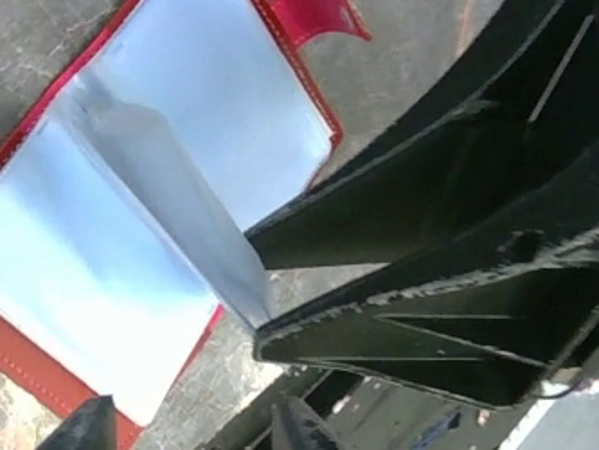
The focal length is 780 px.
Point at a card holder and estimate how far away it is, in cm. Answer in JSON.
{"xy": [81, 261], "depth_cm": 25.5}
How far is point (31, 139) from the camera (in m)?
0.23
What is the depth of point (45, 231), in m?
0.24
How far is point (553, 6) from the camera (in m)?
0.19
